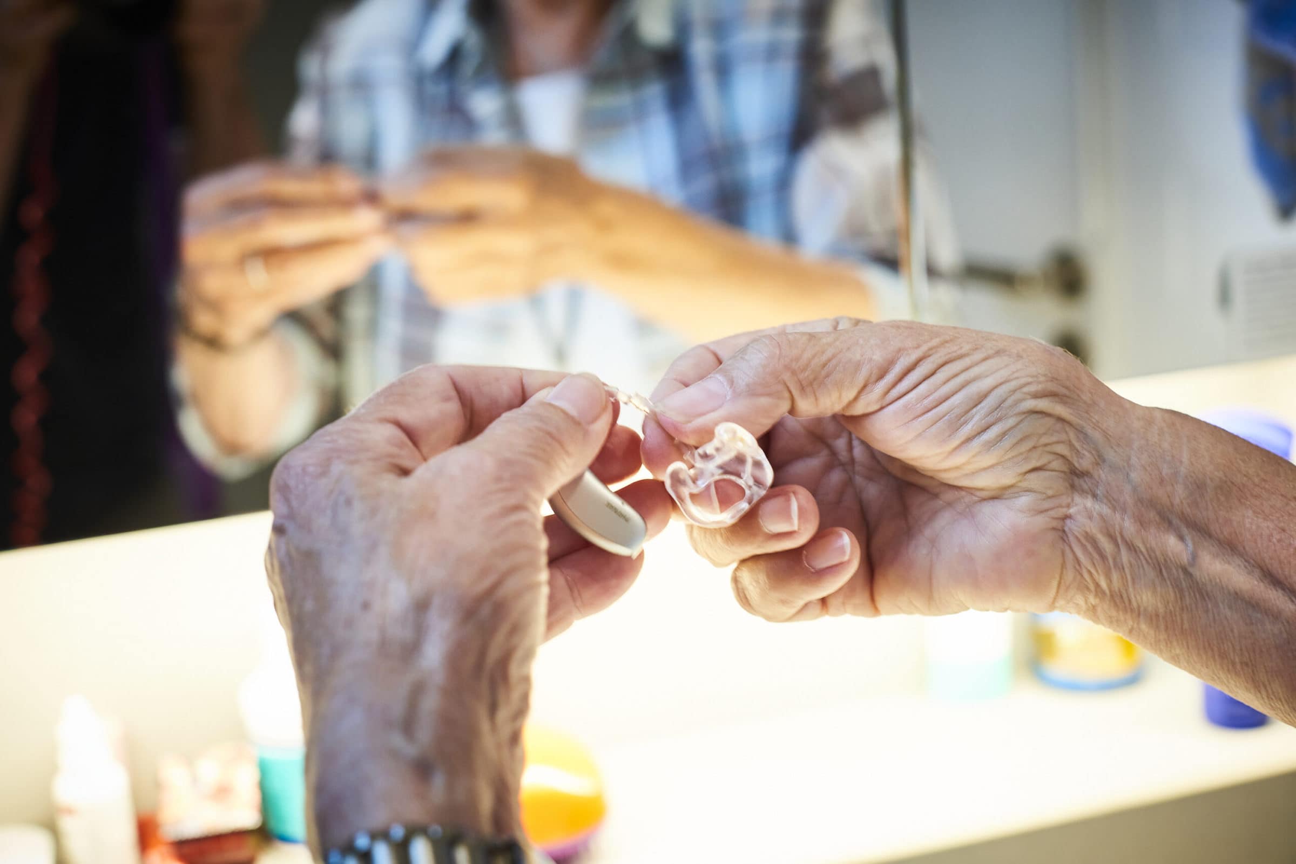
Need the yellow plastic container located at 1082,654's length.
2.8 in
